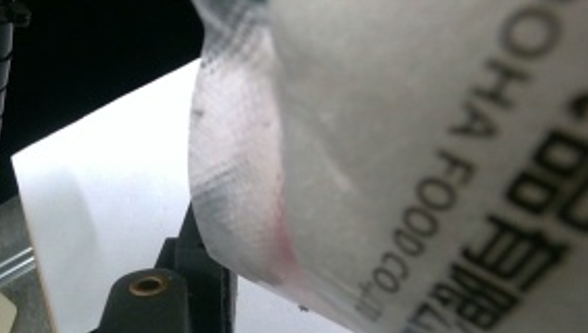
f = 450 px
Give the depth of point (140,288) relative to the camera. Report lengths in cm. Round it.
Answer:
about 8 centimeters
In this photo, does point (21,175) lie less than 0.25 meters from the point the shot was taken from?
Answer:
no
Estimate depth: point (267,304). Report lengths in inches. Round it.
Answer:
about 9 inches
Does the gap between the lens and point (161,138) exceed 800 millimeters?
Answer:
no
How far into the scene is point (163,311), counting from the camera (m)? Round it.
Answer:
about 0.07 meters
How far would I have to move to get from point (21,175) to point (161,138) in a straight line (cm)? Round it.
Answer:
about 12 centimeters
